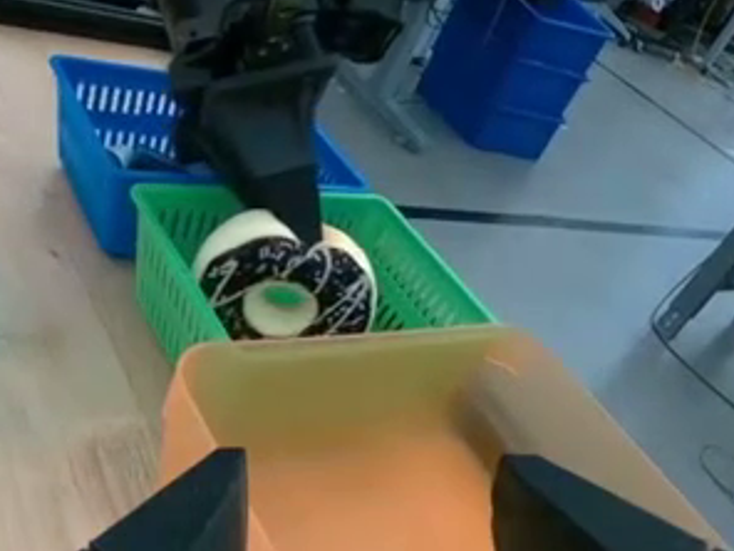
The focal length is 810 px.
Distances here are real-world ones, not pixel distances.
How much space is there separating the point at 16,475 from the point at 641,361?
2.394 metres

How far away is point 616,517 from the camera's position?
83 millimetres

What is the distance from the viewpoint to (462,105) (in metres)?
3.278

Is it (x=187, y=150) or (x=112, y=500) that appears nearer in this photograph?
(x=112, y=500)

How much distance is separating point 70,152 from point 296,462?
0.209 meters

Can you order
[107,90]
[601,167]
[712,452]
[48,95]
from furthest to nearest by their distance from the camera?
[601,167] → [712,452] → [48,95] → [107,90]

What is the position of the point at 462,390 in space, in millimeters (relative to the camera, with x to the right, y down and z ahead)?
(44, 56, 385)

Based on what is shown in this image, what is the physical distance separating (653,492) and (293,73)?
8.65 inches

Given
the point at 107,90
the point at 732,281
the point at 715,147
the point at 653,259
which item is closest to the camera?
the point at 107,90

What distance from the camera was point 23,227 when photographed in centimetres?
38.5

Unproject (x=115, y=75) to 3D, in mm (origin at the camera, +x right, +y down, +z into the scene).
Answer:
(-140, -110, 443)

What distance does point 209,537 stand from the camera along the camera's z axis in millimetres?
76

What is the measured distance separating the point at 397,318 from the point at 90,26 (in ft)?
1.111

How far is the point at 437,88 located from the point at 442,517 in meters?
3.153

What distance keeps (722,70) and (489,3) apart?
3.510m

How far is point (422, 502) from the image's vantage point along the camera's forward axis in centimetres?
34.8

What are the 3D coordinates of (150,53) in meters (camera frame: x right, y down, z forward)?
(-0.167, -0.169, 0.614)

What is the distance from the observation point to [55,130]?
1.537 ft

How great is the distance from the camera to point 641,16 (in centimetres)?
593.1

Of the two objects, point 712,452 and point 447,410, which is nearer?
point 447,410

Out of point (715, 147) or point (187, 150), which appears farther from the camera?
point (715, 147)

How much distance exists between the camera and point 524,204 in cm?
304.6

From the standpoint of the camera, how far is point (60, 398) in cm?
30.9
